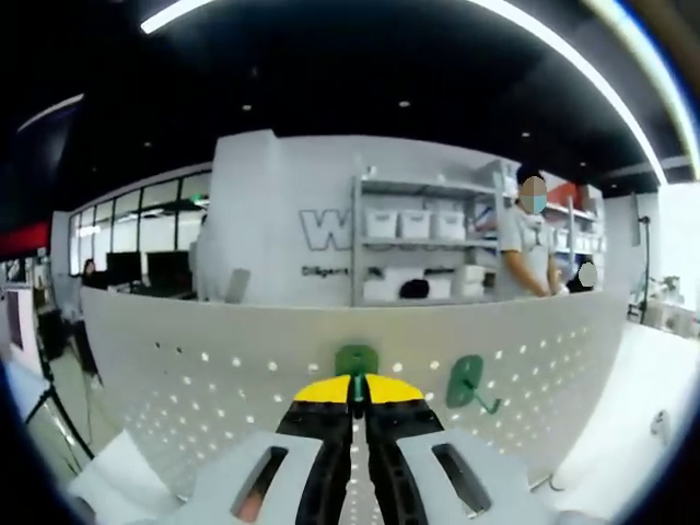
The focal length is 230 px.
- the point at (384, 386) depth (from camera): 0.09 meters
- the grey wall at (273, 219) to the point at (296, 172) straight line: 0.61 meters
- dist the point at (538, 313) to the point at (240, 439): 0.26 meters
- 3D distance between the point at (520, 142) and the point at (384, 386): 3.56 meters
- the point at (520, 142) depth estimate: 2.22 meters
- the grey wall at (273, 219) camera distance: 2.48 meters
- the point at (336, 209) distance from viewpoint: 2.56 meters
